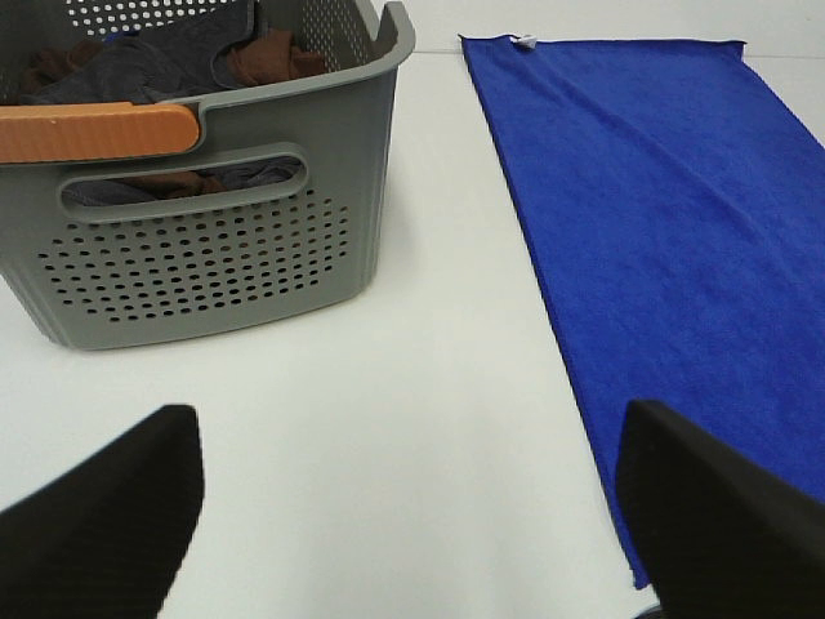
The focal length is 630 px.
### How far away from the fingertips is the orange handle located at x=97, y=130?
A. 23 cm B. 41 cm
A.

